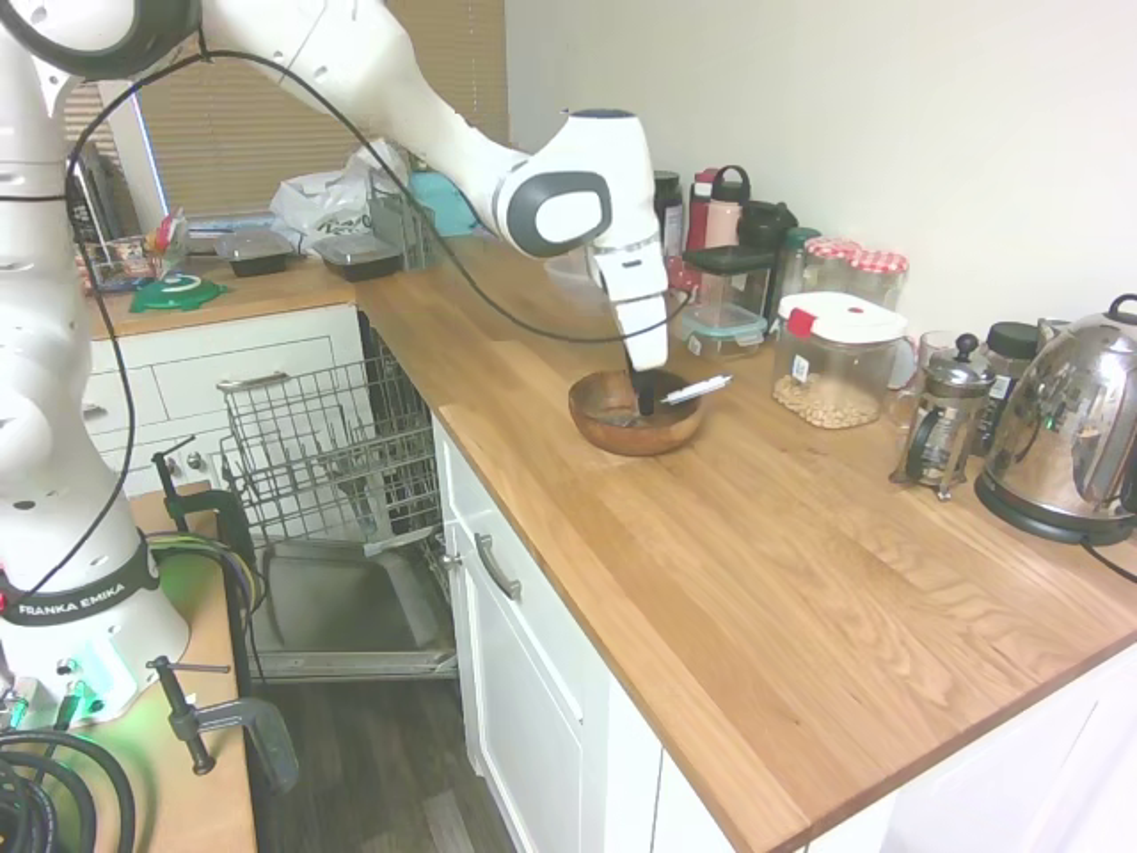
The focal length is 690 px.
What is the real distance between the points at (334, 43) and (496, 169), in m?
0.222
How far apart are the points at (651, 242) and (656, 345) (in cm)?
11.3
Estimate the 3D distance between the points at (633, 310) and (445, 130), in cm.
27.1
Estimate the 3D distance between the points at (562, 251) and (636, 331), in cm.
11.4
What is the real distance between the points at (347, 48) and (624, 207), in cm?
29.6
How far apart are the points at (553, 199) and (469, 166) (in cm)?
13.8
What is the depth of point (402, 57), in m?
0.588
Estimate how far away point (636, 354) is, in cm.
74.2
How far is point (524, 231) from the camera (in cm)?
68.4
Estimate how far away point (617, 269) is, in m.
0.734
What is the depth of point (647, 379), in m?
0.816
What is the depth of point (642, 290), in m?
0.718
